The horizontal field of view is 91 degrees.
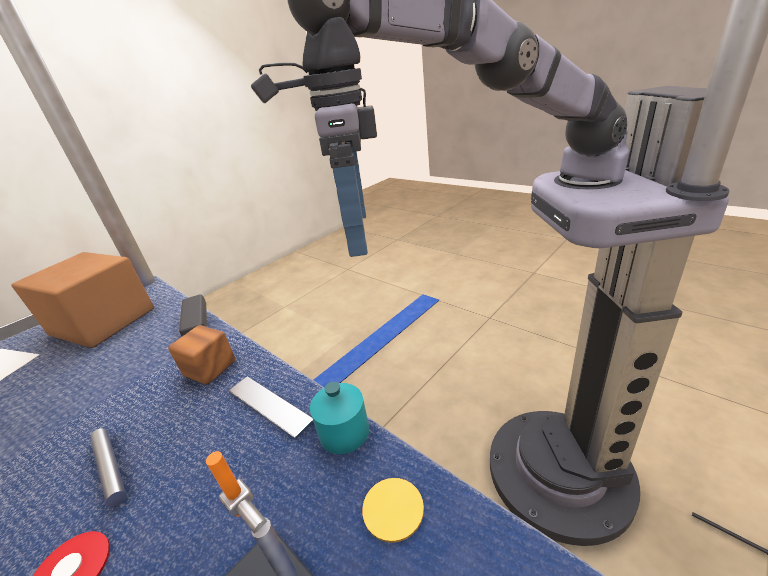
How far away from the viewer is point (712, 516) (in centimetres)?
117.8

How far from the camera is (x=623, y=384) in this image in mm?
986

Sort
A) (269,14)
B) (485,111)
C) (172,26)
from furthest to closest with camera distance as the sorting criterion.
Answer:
1. (485,111)
2. (269,14)
3. (172,26)

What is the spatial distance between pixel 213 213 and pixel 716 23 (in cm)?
379.0

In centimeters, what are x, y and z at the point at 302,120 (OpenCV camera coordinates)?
(-66.4, -136.4, 306.4)

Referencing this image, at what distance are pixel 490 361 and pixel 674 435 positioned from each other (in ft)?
2.46

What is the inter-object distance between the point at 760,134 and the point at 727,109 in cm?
317.8

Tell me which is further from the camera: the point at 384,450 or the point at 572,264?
the point at 572,264

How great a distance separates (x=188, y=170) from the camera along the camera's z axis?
99.60 inches

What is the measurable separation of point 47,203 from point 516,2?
3.89m

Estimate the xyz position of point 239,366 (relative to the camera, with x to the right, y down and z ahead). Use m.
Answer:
(-0.336, 0.182, 0.875)

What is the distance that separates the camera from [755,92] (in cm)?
265.2

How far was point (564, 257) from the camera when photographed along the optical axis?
2.66 meters

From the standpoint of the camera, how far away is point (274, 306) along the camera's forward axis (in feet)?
8.48

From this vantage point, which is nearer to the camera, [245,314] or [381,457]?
[381,457]

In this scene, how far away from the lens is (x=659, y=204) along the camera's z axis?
2.179ft

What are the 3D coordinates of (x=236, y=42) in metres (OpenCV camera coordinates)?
(-0.996, -1.658, 2.540)

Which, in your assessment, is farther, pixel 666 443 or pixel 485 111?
pixel 485 111

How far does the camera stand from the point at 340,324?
230.8cm

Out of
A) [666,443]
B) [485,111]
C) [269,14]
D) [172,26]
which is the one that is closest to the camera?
[666,443]

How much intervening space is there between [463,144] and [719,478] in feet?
12.57

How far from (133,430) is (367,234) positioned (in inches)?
112.01

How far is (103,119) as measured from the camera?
2.13 metres
